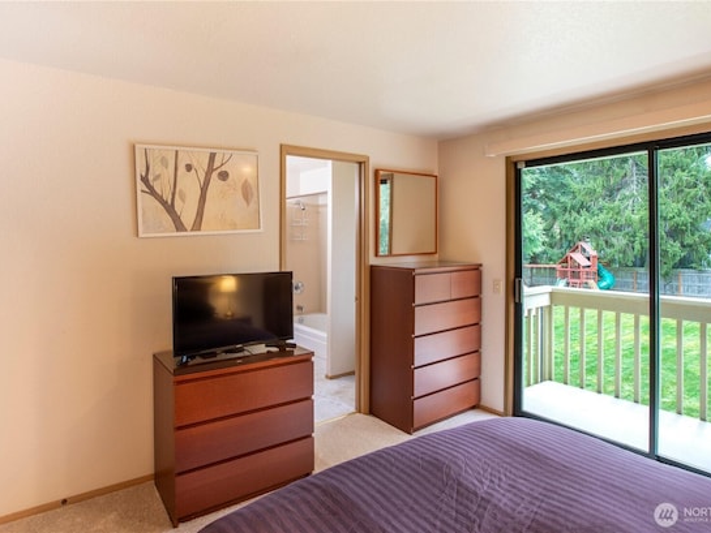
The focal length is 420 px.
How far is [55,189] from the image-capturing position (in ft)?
7.14

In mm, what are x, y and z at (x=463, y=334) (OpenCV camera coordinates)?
(875, 549, 3400)

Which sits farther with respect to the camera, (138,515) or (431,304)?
(431,304)

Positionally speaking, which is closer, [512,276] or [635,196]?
[635,196]

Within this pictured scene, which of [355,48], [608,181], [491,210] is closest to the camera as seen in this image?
[355,48]

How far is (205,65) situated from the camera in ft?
7.03

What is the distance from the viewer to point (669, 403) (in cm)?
266

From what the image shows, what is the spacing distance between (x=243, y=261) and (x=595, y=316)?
2547 mm

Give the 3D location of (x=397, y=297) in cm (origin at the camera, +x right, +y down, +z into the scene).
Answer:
(32, 24, 317)

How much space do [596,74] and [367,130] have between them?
162 cm

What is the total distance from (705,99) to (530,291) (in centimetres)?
161

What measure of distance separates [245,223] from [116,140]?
0.85m

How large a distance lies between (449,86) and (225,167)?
1448mm

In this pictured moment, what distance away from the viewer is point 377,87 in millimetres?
2460

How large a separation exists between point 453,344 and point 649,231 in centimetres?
152

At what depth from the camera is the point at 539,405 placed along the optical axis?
10.9 feet

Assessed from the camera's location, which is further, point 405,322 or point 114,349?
point 405,322

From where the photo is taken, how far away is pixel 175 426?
2.07 meters

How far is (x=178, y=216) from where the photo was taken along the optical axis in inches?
98.4

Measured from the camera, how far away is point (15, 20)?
1.68 m

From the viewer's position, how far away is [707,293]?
8.13ft

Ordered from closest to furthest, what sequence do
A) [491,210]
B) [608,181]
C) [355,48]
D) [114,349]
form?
1. [355,48]
2. [114,349]
3. [608,181]
4. [491,210]

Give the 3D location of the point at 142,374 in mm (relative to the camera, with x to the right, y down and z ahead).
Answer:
(-1245, 633, 2443)
